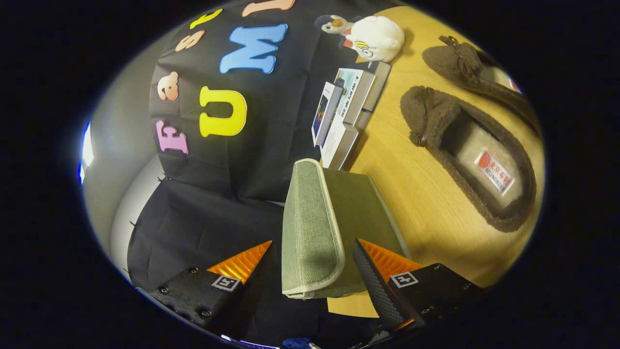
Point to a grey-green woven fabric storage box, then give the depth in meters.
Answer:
(312, 228), 0.169 meters

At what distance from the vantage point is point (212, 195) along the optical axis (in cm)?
100.4

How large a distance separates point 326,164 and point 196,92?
850mm

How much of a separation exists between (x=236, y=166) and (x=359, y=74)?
90.8 cm

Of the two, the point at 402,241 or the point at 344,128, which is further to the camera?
the point at 344,128

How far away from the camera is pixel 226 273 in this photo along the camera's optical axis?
76 millimetres

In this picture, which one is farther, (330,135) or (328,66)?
(328,66)

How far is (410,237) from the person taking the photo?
0.209 m

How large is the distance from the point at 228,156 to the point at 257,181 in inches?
10.93

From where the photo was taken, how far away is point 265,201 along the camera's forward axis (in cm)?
109.0

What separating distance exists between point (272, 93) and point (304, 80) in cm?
16.9

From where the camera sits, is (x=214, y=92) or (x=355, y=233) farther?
(x=214, y=92)

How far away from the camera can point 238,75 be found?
53.4 cm

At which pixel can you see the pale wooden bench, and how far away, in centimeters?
[411,194], 22.6 centimeters

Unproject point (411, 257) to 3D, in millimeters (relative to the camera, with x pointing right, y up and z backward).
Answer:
(158, -143, -195)

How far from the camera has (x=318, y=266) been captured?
0.132 metres

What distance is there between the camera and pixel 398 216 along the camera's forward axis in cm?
24.8

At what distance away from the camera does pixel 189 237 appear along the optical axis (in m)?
0.716

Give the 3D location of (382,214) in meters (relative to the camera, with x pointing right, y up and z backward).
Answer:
(0.122, -0.070, -0.262)
